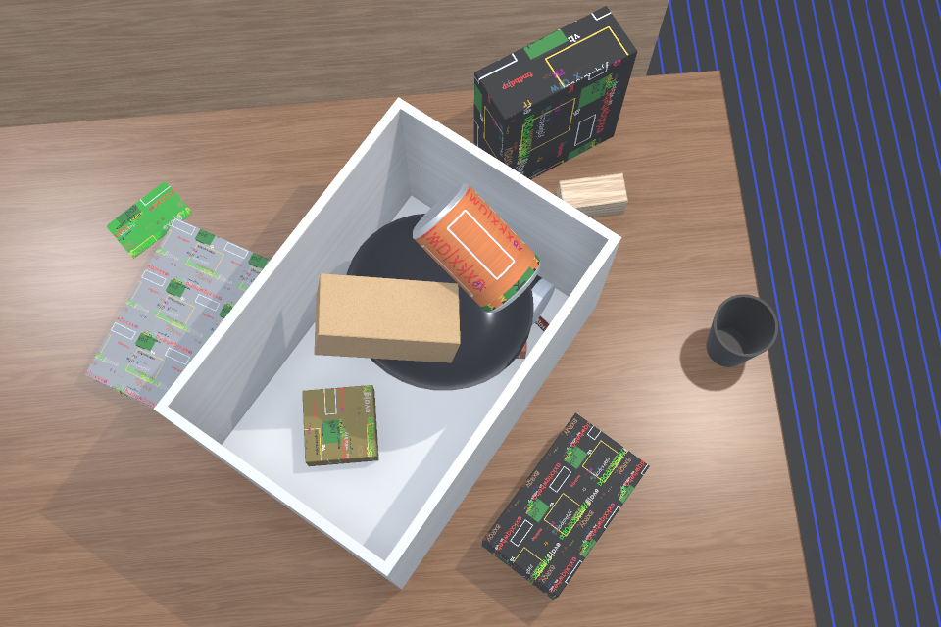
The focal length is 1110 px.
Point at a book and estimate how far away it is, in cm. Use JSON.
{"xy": [173, 312], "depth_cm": 123.1}
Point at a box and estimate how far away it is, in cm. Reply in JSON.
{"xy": [565, 506], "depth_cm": 112.8}
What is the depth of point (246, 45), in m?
1.648
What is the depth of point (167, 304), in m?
1.234
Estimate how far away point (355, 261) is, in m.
1.120
